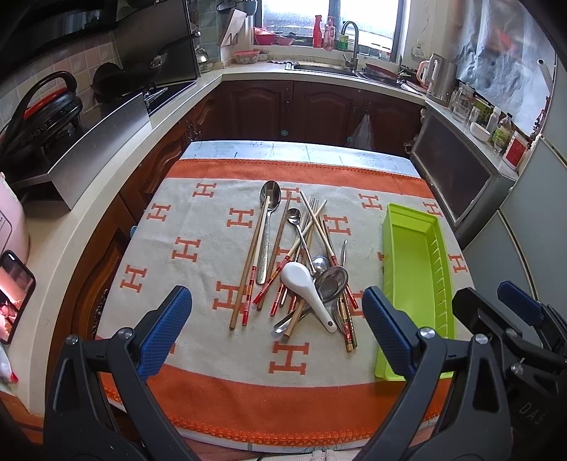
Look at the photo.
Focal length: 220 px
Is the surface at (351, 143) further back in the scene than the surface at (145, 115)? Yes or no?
yes
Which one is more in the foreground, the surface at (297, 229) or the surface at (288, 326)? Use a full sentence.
Of the surface at (297, 229) and the surface at (288, 326), the shallower in depth is the surface at (288, 326).
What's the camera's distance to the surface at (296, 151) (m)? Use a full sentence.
The depth of the surface at (296, 151) is 0.55m.
